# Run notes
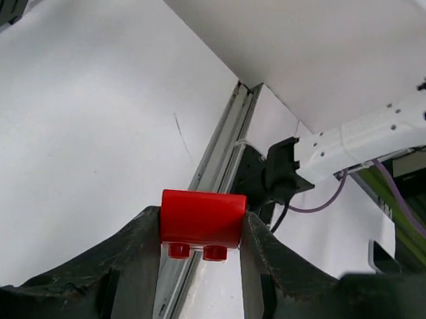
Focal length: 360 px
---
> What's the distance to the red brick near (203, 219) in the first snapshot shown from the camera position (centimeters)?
13.8 cm
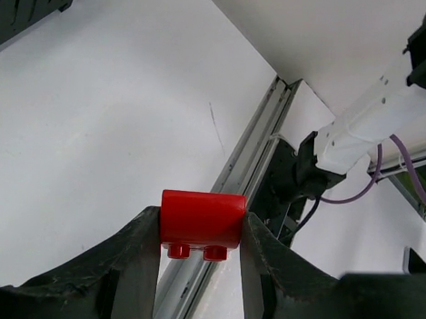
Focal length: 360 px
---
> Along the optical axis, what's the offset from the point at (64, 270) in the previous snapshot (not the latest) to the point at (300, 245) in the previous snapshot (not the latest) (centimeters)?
64.6 cm
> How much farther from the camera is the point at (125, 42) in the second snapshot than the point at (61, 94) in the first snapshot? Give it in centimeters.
7.6 cm
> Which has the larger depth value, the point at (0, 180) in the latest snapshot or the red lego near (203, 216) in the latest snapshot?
The point at (0, 180) in the latest snapshot
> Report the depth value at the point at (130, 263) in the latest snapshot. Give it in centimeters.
9.1 cm
